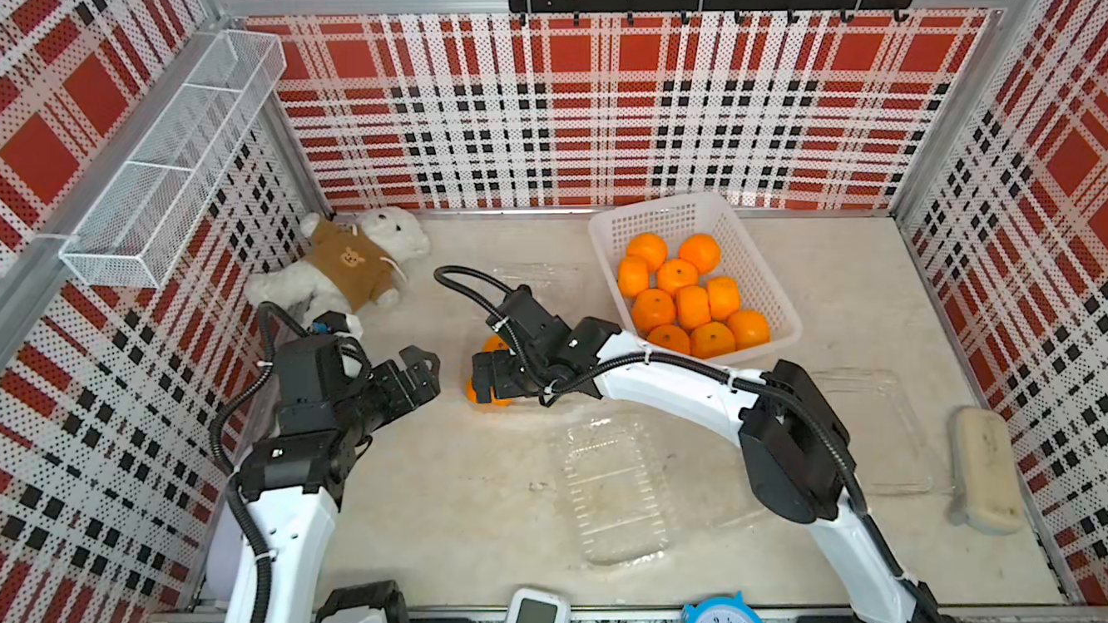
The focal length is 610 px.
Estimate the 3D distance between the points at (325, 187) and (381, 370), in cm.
67.1
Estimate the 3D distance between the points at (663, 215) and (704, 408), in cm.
60.3
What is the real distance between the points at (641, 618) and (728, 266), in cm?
58.8
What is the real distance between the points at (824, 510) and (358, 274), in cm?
81.5
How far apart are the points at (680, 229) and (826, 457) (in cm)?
64.4
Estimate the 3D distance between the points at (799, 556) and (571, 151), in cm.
78.3
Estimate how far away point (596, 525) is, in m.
0.850
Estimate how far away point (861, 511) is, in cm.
59.2
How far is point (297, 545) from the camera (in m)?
0.478
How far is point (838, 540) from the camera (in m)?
0.578
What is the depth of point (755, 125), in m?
1.145
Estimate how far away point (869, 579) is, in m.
0.603
